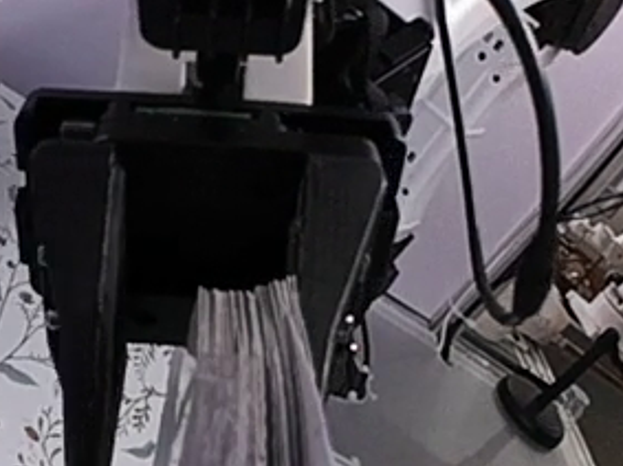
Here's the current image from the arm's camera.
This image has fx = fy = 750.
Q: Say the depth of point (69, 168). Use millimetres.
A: 166 millimetres.
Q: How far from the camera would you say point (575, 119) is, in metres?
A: 0.804 metres.
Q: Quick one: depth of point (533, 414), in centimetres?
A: 88.7 centimetres.
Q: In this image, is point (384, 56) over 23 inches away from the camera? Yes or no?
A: No.
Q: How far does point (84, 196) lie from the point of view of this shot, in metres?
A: 0.161 metres.
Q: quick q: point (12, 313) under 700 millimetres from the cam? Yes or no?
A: Yes.
